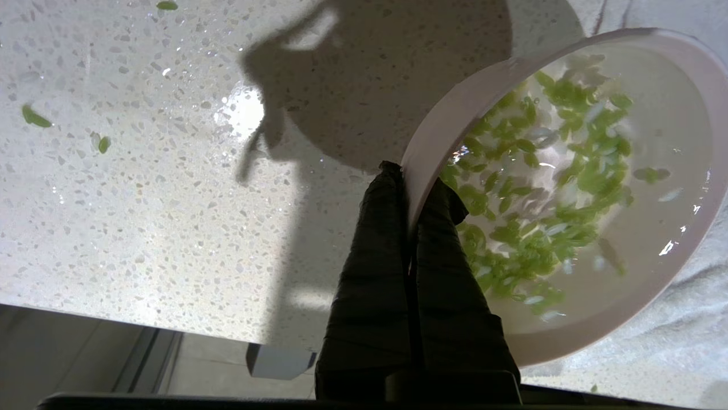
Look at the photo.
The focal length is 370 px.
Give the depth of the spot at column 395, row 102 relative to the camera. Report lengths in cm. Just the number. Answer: 21.0
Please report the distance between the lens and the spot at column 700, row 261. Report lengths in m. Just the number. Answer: 0.300
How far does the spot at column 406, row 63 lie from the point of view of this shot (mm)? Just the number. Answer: 202
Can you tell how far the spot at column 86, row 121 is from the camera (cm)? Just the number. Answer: 18.1
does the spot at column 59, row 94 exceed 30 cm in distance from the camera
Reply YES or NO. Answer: NO
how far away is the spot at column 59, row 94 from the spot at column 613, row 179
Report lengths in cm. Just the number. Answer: 25.0
